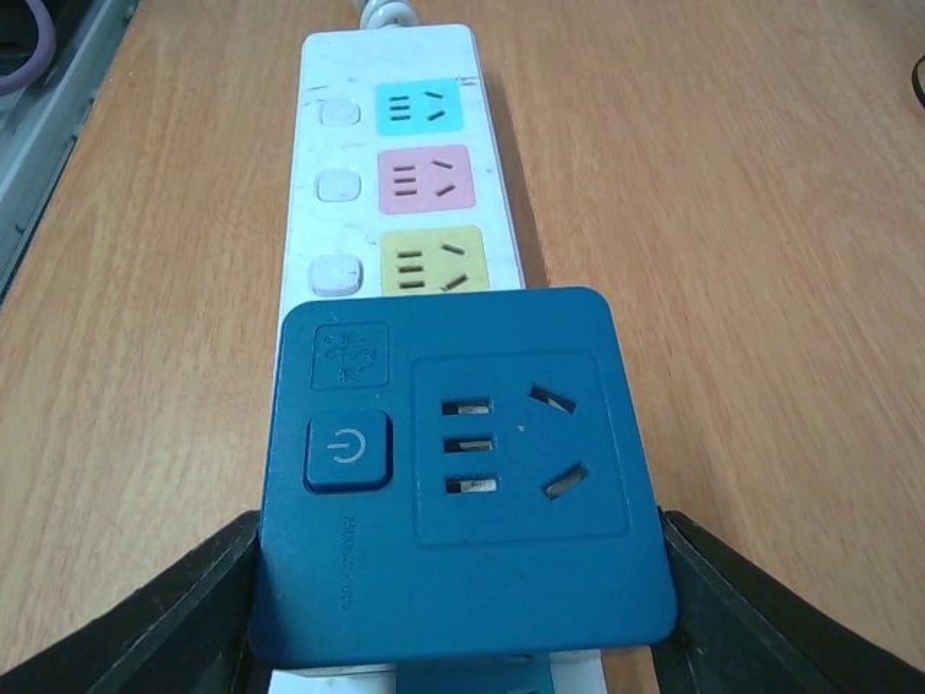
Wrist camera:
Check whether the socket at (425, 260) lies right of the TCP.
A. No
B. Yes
A
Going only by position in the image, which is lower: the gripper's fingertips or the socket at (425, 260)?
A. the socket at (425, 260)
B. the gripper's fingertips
B
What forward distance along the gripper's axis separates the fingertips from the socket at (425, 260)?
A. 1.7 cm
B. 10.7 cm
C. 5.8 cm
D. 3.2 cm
B
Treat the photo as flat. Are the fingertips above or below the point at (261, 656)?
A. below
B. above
B
